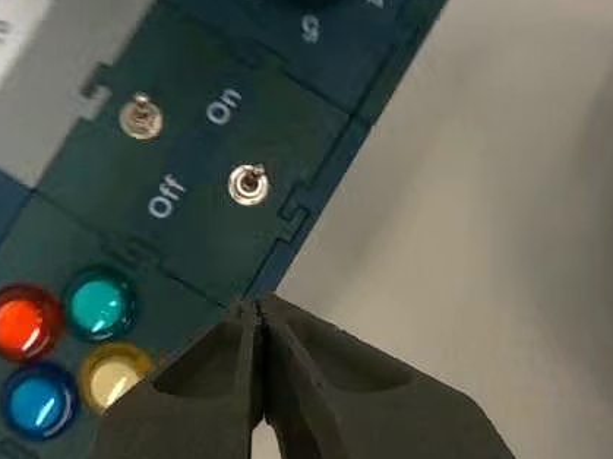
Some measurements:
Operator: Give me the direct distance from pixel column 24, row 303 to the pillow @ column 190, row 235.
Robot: no pillow in view
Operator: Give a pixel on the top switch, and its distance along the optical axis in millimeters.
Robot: column 141, row 117, 264 mm
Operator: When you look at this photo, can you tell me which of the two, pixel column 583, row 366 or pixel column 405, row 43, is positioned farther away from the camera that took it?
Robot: pixel column 583, row 366
